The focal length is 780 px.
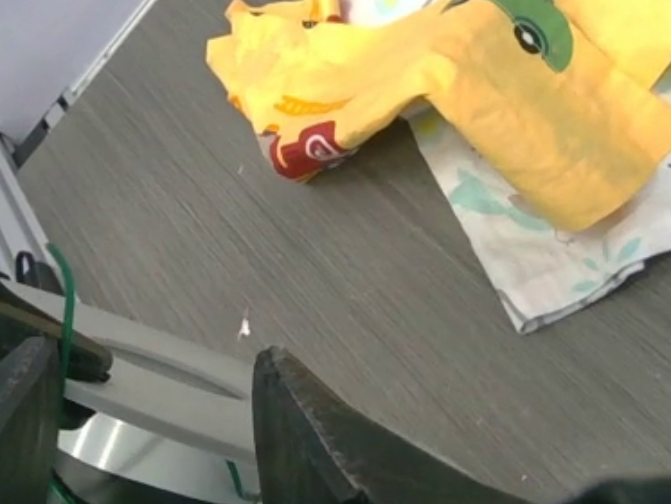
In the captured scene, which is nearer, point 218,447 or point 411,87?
point 218,447

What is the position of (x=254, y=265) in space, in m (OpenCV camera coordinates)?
(-0.057, 0.009, 0.538)

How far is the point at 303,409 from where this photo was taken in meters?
0.105

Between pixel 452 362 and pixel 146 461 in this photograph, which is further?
pixel 452 362

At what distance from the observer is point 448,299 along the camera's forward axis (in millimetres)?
463

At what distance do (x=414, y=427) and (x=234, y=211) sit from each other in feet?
0.677

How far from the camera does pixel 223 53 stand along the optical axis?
1.966ft

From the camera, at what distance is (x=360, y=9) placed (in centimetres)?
55.2

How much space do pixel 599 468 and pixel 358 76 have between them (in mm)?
257

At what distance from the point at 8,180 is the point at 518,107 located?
51.2cm

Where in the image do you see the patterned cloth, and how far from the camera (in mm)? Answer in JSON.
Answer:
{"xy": [477, 74], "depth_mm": 391}

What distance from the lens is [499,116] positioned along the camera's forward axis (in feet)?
1.273

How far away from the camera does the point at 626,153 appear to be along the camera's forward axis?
41.4cm

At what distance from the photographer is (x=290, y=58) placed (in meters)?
0.547

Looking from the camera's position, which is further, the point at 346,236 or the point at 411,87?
the point at 346,236

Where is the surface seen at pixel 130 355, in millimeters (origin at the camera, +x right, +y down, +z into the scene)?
(-49, 25, 180)

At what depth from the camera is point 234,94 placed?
1.906ft

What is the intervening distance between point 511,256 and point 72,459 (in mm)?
303
